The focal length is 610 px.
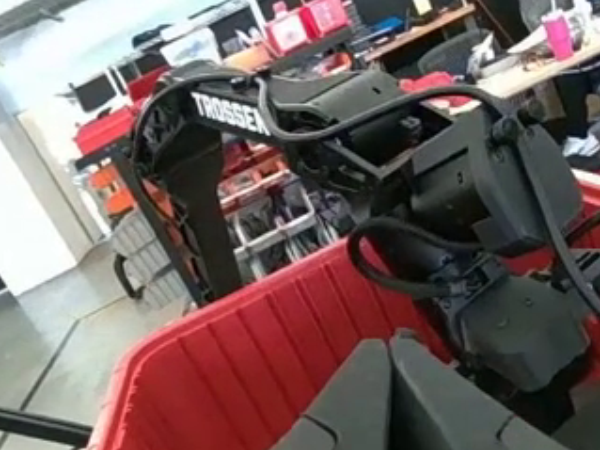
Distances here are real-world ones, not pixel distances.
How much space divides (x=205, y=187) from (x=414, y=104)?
0.29 m

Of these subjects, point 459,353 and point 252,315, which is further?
point 252,315

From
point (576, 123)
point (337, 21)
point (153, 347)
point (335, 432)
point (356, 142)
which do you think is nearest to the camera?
point (335, 432)

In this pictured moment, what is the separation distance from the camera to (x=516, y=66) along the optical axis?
98.53 inches

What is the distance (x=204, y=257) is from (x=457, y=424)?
1.966ft

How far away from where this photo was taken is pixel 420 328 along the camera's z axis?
63.1 centimetres

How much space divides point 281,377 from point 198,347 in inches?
3.58

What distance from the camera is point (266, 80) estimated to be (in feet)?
1.42

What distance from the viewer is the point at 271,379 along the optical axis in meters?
0.61

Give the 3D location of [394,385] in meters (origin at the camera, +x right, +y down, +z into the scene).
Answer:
(0.013, 0.023, 0.084)

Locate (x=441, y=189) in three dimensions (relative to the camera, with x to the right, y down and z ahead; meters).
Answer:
(0.076, -0.019, 0.324)

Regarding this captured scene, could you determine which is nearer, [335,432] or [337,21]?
[335,432]

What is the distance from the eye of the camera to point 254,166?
2417mm

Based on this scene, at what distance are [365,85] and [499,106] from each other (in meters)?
0.09

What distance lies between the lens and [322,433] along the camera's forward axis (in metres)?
0.07

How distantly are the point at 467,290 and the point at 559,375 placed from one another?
0.324 feet

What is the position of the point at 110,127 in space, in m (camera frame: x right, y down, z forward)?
(-0.814, -0.417, 2.669)

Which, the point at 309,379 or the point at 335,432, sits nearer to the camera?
the point at 335,432

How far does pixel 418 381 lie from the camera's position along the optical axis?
0.08 meters

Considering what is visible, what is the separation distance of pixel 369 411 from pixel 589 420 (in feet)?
1.15

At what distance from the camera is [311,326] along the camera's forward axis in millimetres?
610

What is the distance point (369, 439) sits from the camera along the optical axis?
0.215ft

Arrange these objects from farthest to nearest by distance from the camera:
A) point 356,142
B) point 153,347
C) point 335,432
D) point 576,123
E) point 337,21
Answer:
point 576,123
point 337,21
point 153,347
point 356,142
point 335,432
